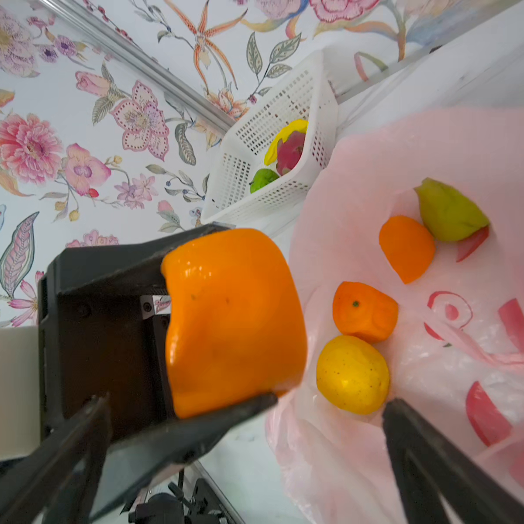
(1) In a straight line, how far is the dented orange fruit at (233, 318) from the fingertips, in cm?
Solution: approximately 3.1 centimeters
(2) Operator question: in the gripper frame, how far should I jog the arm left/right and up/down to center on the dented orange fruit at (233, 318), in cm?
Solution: left by 0.4 centimeters; up by 2.9 centimeters
